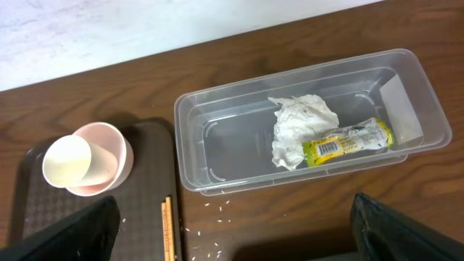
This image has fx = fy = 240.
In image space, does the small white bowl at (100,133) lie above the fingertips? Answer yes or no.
yes
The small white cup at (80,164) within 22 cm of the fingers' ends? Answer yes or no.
no
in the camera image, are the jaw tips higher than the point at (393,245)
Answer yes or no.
yes
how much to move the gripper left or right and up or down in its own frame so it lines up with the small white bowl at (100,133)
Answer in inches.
left by 8.8 in, down by 4.0 in
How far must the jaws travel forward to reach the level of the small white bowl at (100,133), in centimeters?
28.7 cm
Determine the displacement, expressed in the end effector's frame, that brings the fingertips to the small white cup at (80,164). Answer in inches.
left by 8.6 in, down by 4.5 in, forward by 8.4 in
